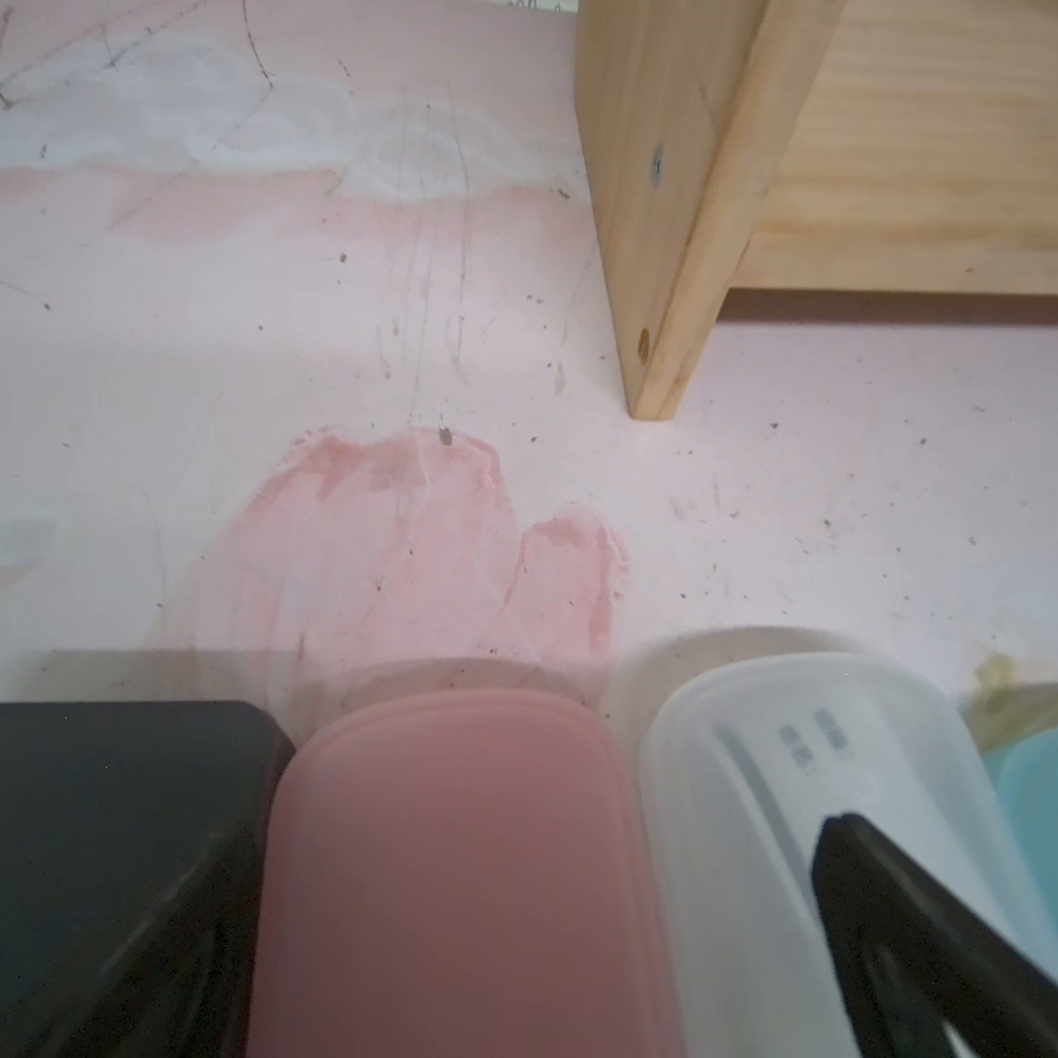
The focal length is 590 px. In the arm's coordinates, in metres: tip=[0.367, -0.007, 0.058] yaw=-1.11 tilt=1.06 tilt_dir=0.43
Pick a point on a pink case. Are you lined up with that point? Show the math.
Pink case: at (453, 870)
Going straight down, the gripper lands at: (531, 866)
Offset right in the picture: about -0.015 m
Offset up in the picture: about -0.001 m
Picture right, in the arm's axes = (cos(yaw), sin(yaw)) = (cos(-1.11), sin(-1.11)) = (0.445, -0.896)
Picture up, in the arm's axes = (-sin(yaw), cos(yaw)) = (0.896, 0.445)
Move = offset right * picture right + offset up * picture up = -0.015 * (0.445, -0.896) + (-0.001) * (0.896, 0.445) = (-0.008, 0.013) m
New position = tip + move = (0.367, -0.007) + (-0.008, 0.013) = (0.359, 0.006) m
Length of the move = sqrt((-0.008)^2 + 0.013^2) = 0.015 m
Lined up (within 0.02 m)? 0.015 < 0.02, so yes
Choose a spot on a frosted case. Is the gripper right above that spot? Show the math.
Frosted case: at (784, 804)
Going straight down, the gripper lands at: (531, 866)
Offset right in the picture: about 0.054 m
Offset up in the picture: about 0.010 m
Picture right, in the arm's axes = (cos(yaw), sin(yaw)) = (cos(-1.11), sin(-1.11)) = (0.445, -0.896)
Picture up, in the arm's axes = (-sin(yaw), cos(yaw)) = (0.896, 0.445)
Move = offset right * picture right + offset up * picture up = 0.054 * (0.445, -0.896) + 0.010 * (0.896, 0.445) = (0.033, -0.044) m
New position = tip + move = (0.367, -0.007) + (0.033, -0.044) = (0.400, -0.051) m
Length of the move = sqrt(0.033^2 + (-0.044)^2) = 0.055 m
Lined up (within 0.02 m)? 0.055 >= 0.02, so no
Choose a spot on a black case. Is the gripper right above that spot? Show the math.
Black case: at (21, 870)
Going straight down, the gripper lands at: (531, 866)
Offset right in the picture: about -0.089 m
Offset up in the picture: about -0.002 m
Picture right, in the arm's axes = (cos(yaw), sin(yaw)) = (cos(-1.11), sin(-1.11)) = (0.445, -0.896)
Picture up, in the arm's axes = (-sin(yaw), cos(yaw)) = (0.896, 0.445)
Move = offset right * picture right + offset up * picture up = -0.089 * (0.445, -0.896) + (-0.002) * (0.896, 0.445) = (-0.041, 0.079) m
New position = tip + move = (0.367, -0.007) + (-0.041, 0.079) = (0.326, 0.072) m
Length of the move = sqrt((-0.041)^2 + 0.079^2) = 0.089 m
Lined up (within 0.02 m)? 0.089 >= 0.02, so no
